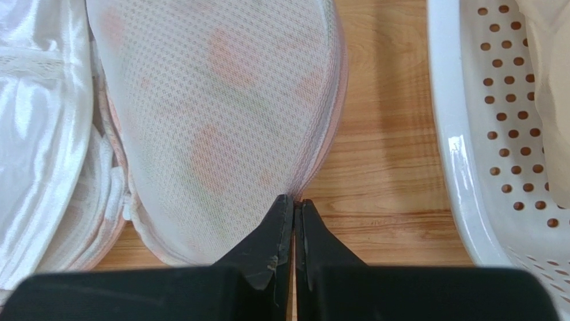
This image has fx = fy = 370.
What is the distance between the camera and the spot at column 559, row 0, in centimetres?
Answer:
16.1
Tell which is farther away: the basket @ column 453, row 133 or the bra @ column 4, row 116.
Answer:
bra
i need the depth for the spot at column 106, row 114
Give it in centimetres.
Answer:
24.8
